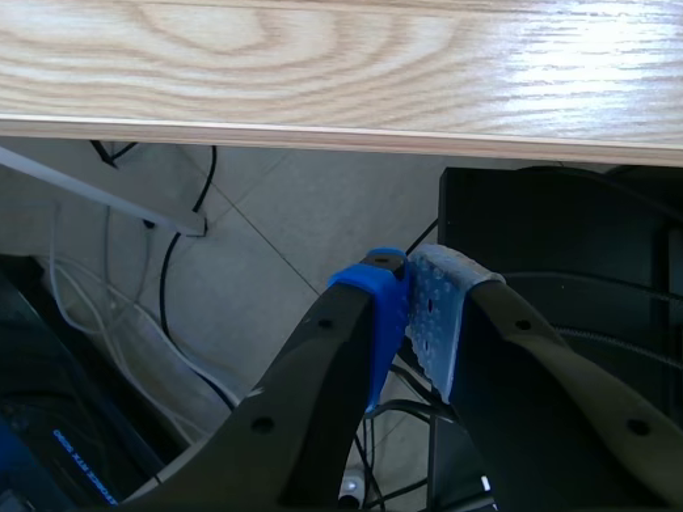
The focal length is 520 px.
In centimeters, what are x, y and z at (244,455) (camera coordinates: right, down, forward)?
(-1.2, 2.4, 6.2)

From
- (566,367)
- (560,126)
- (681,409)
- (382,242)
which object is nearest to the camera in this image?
(566,367)

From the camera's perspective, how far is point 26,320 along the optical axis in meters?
0.81

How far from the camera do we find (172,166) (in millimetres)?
926

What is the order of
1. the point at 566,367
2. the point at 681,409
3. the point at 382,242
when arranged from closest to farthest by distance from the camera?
1. the point at 566,367
2. the point at 681,409
3. the point at 382,242

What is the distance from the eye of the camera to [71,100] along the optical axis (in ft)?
0.47

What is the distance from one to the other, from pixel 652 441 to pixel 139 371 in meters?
0.94

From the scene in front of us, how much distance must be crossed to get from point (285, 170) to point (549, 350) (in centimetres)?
86.0

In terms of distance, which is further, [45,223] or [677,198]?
[45,223]

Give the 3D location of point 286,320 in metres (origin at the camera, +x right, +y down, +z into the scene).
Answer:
(-0.094, 0.110, 0.896)

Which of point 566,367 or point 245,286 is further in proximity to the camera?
point 245,286

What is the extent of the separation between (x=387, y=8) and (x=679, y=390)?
1.107ft

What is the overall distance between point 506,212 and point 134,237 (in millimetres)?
738

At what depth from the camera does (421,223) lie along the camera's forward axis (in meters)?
0.89

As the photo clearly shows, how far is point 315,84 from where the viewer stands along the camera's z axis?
0.14m

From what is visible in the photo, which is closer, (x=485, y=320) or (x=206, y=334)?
(x=485, y=320)

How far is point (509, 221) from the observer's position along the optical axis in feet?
1.16

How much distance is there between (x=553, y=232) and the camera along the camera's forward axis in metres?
0.35

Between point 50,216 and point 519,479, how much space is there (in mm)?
1007

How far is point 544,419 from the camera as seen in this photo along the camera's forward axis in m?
0.08

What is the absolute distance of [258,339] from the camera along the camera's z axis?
2.943 feet

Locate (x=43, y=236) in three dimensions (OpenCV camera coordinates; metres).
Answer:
(-0.521, -0.035, 0.924)

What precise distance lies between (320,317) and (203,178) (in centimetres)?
87.5
